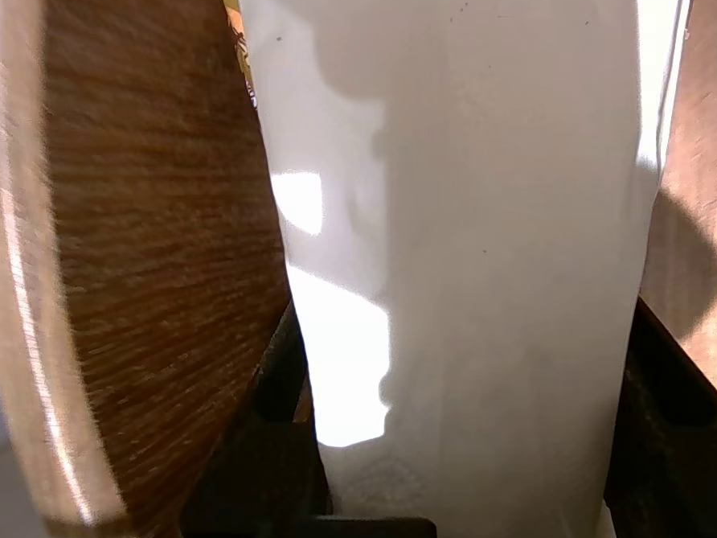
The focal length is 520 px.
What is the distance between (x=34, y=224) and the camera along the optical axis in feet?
0.333

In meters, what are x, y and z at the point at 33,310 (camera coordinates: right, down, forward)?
(-0.061, 0.008, 0.102)

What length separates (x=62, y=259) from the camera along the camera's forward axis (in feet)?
0.342

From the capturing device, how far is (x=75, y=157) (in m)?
0.106

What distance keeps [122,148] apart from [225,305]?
5.2cm

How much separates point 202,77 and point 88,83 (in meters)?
0.035

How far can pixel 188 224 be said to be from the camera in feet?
0.451

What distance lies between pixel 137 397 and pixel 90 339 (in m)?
0.017

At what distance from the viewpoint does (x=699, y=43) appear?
141 mm

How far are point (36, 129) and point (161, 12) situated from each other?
4.1 cm

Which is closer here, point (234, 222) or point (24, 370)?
point (24, 370)

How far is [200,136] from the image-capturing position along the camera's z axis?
14.0 centimetres

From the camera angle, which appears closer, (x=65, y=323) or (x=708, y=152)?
(x=65, y=323)

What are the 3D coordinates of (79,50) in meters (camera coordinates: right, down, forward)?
(-0.054, -0.043, 0.105)

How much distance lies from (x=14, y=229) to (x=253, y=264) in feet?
0.234

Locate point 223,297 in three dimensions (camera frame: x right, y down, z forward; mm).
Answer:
(-38, 8, 149)

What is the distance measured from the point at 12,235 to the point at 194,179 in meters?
0.047

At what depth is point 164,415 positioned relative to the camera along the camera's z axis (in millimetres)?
124

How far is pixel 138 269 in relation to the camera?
12.2 cm

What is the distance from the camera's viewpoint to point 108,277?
114 millimetres
